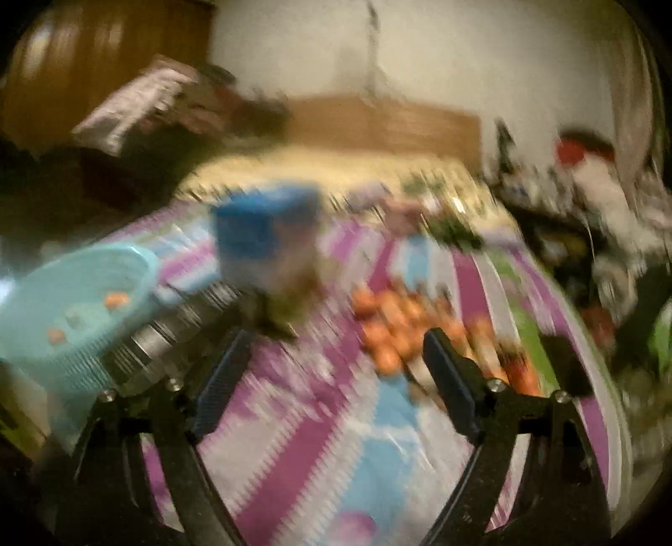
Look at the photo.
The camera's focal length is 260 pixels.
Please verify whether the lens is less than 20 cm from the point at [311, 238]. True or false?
false
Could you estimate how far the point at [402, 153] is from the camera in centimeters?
160.2 cm
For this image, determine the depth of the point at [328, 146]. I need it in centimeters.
173.8 cm
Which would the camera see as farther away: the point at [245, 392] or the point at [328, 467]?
the point at [245, 392]
